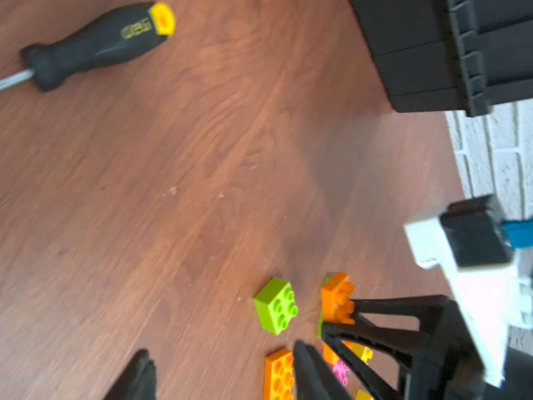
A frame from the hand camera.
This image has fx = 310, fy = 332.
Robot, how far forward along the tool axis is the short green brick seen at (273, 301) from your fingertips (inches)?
about 5.3 inches
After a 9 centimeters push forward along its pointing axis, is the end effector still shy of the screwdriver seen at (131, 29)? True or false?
true
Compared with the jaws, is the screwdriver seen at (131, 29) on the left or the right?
left
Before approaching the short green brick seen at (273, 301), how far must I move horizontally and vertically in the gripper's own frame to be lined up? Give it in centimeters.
right by 3.9 centimeters, down by 12.7 centimeters
